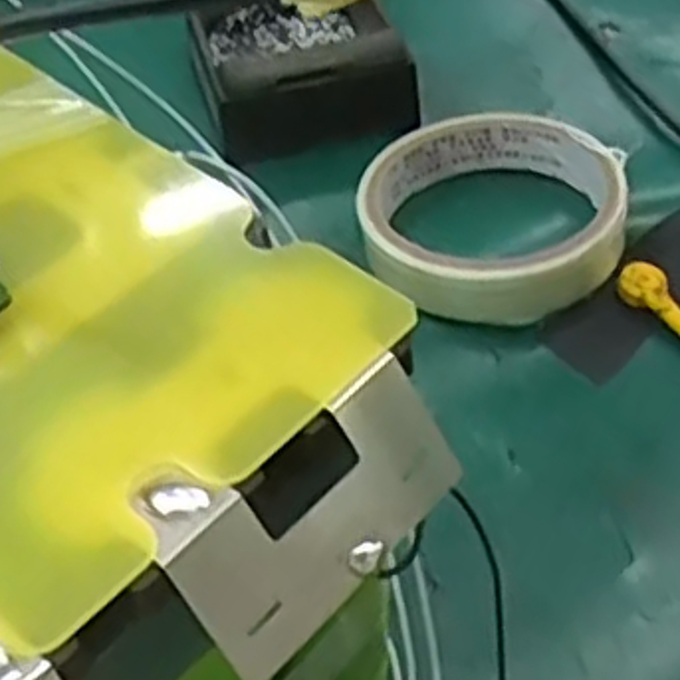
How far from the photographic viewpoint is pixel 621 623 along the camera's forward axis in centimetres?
31.5

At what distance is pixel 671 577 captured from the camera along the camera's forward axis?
322mm

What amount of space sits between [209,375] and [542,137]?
253 millimetres

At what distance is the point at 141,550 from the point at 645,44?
14.52 inches

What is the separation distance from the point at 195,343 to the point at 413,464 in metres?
0.041

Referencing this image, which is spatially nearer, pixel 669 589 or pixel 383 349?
pixel 383 349

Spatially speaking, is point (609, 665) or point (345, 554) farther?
point (609, 665)

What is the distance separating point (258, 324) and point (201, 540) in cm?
4.0

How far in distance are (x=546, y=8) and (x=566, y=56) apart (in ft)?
0.106

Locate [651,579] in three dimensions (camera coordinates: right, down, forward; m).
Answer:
(0.086, 0.066, 0.322)

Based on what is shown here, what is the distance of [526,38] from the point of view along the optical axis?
1.574 ft

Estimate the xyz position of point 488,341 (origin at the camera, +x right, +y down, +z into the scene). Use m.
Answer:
(0.048, 0.001, 0.379)

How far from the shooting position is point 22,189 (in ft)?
0.726

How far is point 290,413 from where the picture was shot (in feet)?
0.618

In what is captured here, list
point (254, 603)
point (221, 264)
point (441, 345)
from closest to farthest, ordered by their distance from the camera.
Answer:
point (254, 603), point (221, 264), point (441, 345)

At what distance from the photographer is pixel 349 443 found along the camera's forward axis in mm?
190

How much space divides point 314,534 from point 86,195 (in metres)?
0.080

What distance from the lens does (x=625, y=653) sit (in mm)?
309

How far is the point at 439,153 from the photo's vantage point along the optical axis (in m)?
0.420

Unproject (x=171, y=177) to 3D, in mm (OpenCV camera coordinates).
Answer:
(-31, -31, 224)

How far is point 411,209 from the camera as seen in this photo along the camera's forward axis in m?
0.426

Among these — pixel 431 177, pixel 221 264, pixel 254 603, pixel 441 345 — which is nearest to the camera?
pixel 254 603

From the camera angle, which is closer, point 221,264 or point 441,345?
point 221,264
